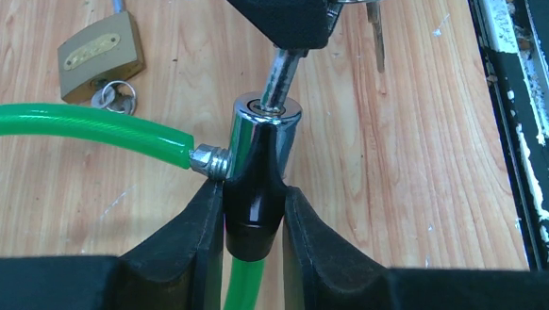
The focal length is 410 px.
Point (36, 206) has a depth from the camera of 29.0 centimetres.
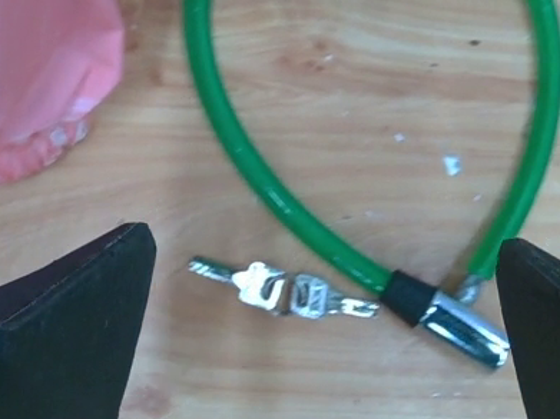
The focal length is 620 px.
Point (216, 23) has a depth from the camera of 29.1 centimetres.
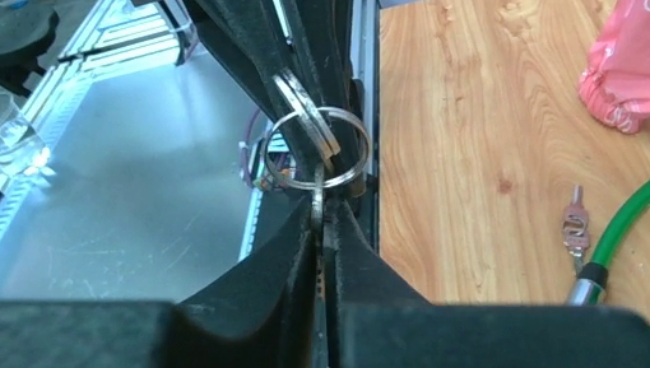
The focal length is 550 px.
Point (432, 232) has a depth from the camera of 47.8 centimetres.
